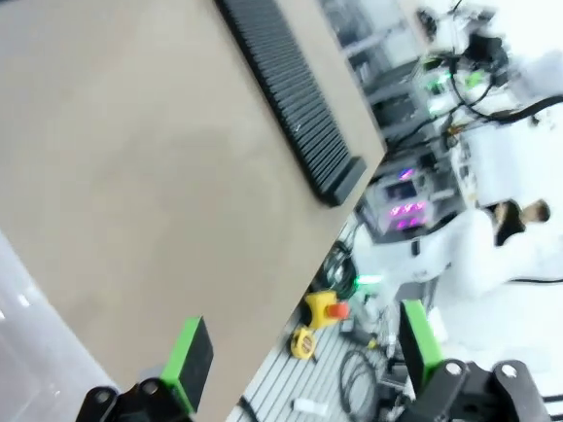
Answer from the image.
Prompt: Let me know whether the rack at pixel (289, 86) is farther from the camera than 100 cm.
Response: no

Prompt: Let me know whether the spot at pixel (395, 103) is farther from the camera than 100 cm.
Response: yes

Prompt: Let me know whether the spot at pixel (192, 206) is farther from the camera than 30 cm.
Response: yes

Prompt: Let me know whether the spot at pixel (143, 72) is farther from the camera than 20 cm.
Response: yes

